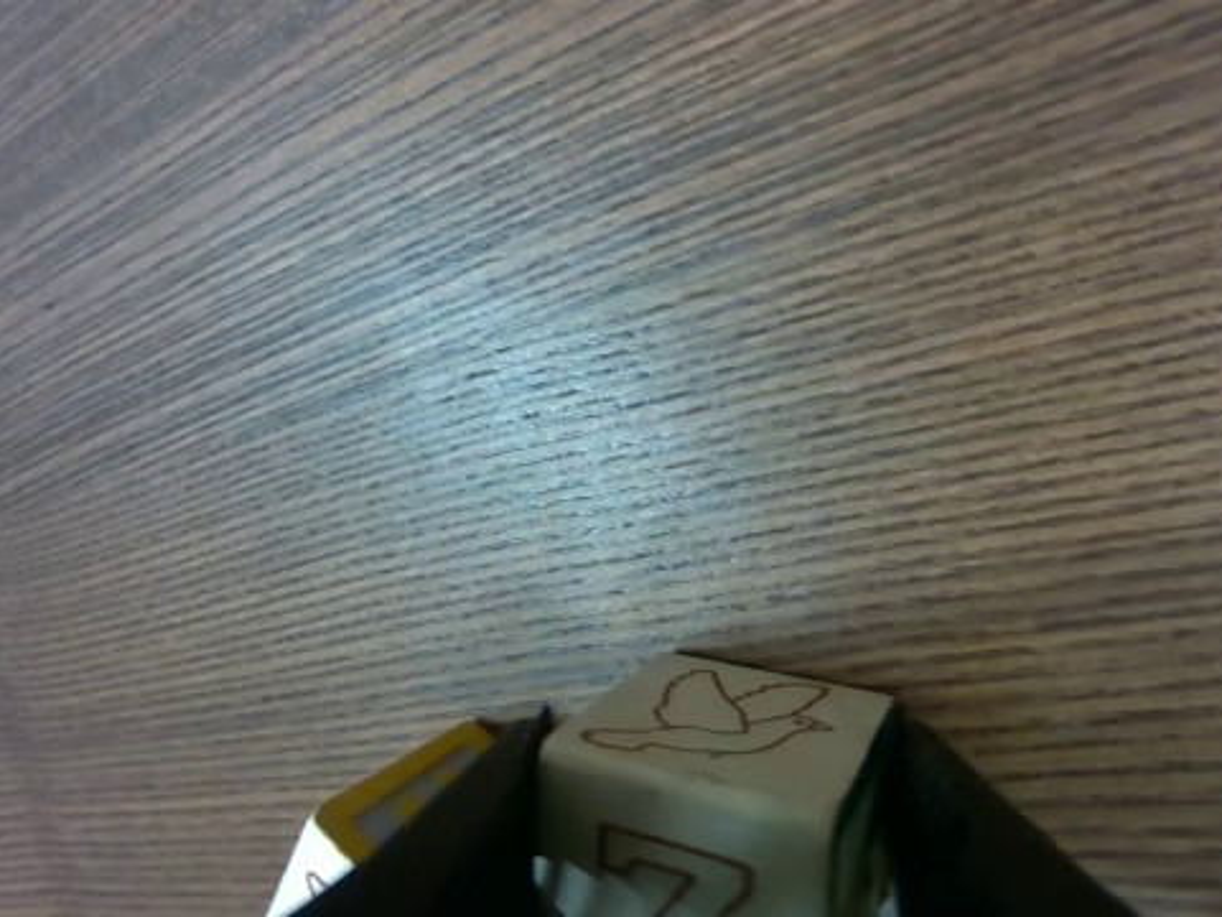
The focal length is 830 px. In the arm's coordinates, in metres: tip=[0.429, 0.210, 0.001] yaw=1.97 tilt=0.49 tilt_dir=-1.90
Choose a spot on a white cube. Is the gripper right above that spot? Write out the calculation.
White cube: pixel (706, 778)
Where the gripper would land: (721, 759)
Error right in the image: about 0.007 m
Error up in the image: about 0.008 m, after correcting for the viewing angle (in raw pixels, the point is below the landing spot)
Image right, in the arm's axes = (cos(yaw), sin(yaw)) = (cos(1.97), sin(1.97)) = (-0.389, 0.921)
Image up, in the arm's axes = (-sin(yaw), cos(yaw)) = (-0.921, -0.389)
Move = error right * image right + error up * image up = 0.007 * (-0.389, 0.921) + 0.008 * (-0.921, -0.389) = (-0.010, 0.003) m
Goal = tip + move = (0.429, 0.210) + (-0.010, 0.003) = (0.419, 0.213) m
Distance to move = sqrt((-0.010)^2 + 0.003^2) = 0.010 m
Lined up (within 0.02 m)? 0.010 < 0.02, so yes
